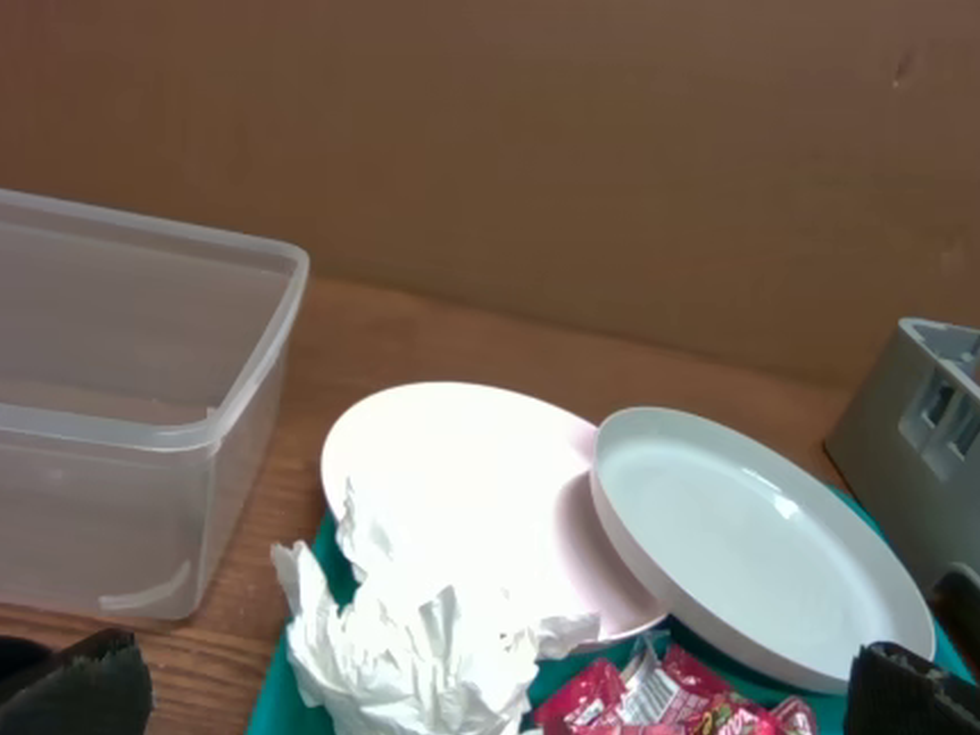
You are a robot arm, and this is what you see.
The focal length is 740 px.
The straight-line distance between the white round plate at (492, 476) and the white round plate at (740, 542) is 14 cm.
